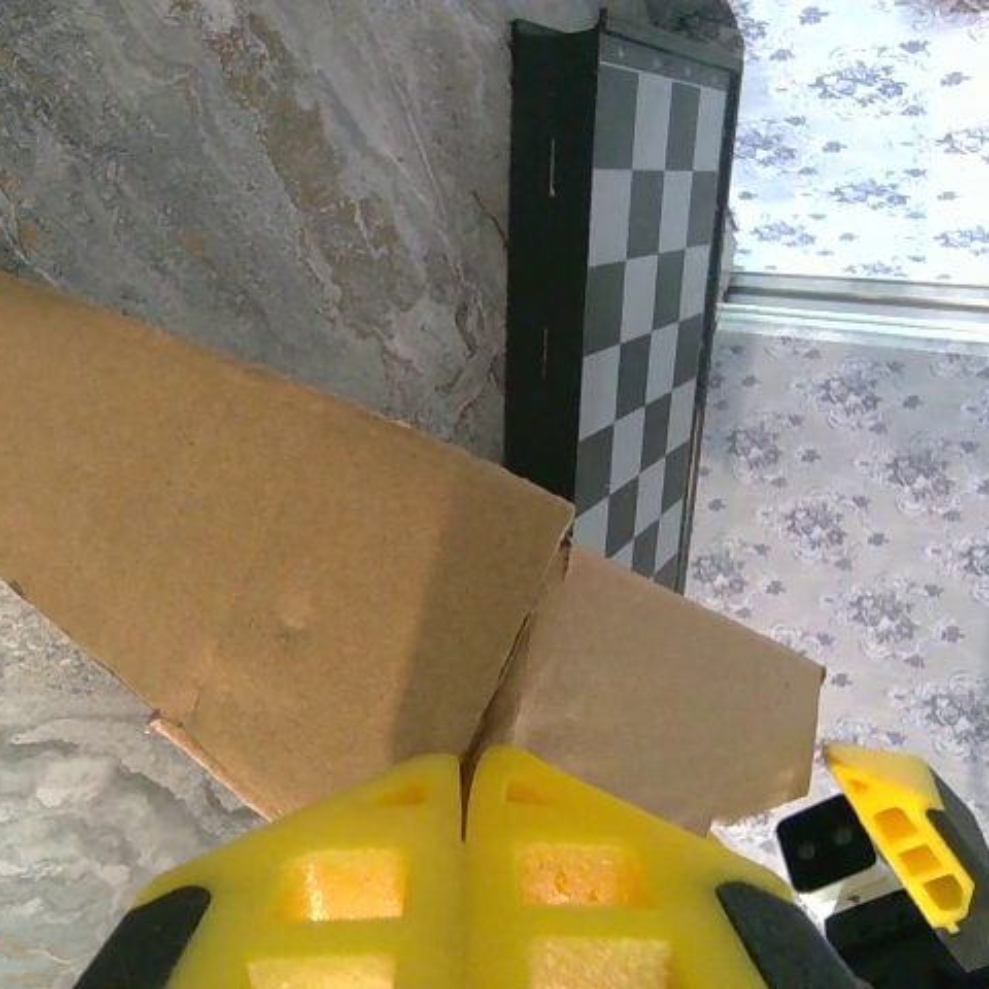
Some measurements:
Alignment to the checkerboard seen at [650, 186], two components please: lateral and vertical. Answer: Right 94 millimeters, then up 39 millimeters
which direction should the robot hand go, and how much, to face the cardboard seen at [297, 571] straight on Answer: Left 22 millimeters, then up 13 millimeters
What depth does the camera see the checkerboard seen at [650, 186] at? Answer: Approximately 385 millimeters
